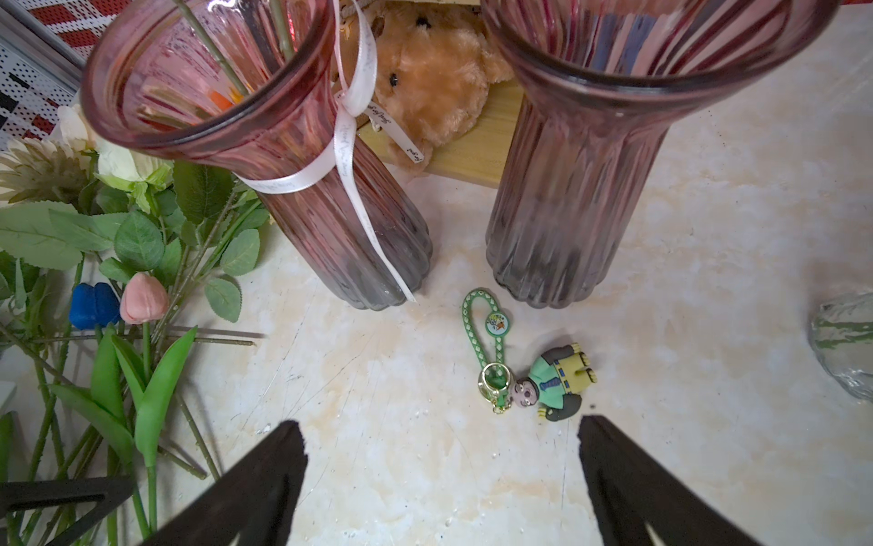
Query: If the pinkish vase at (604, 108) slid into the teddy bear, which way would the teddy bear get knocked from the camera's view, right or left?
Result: Left.
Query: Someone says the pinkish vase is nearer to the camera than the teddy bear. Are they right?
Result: Yes.
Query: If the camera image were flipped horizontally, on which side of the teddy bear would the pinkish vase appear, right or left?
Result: Left.
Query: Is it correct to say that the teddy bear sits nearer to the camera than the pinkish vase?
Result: No.
